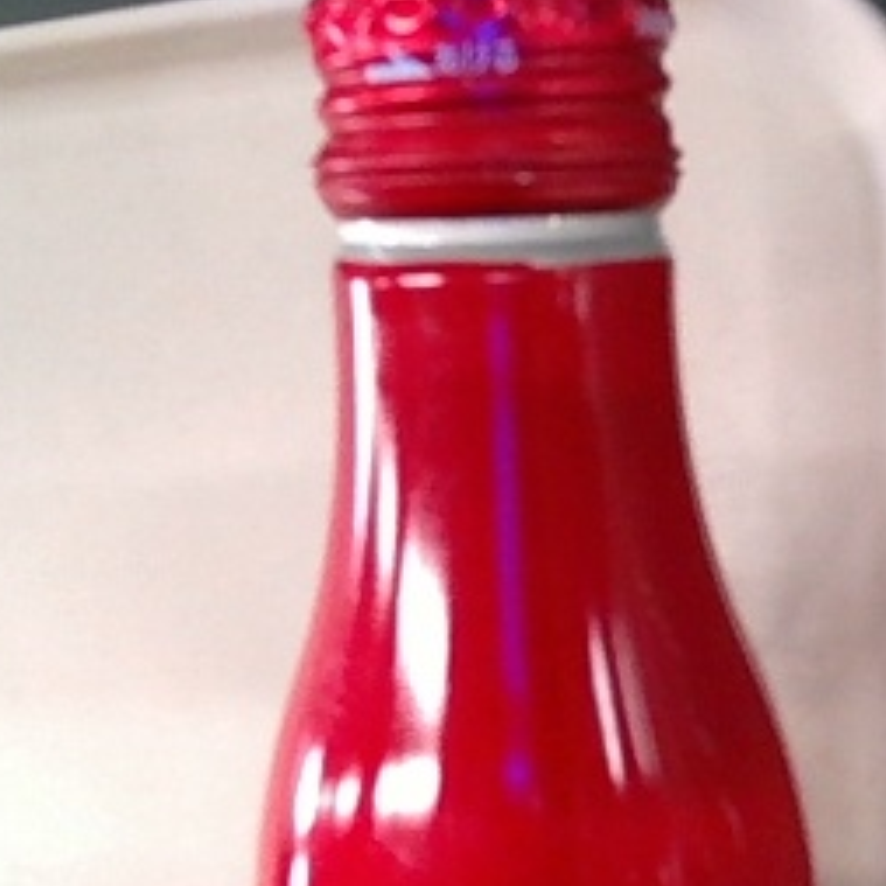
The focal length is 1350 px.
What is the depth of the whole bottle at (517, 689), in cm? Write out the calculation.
Physical size ≈ 3.8 cm
Opposite edges: (295, 689), (761, 689)
Size in pixels = 761 - 295 = 466 px
Distance from the camera = focal length * physical size / size in pixels = 1350 * 3.8 / 466 = 11.0 cm
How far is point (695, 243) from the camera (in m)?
0.171
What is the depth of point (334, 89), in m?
0.100
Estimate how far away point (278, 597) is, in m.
0.190
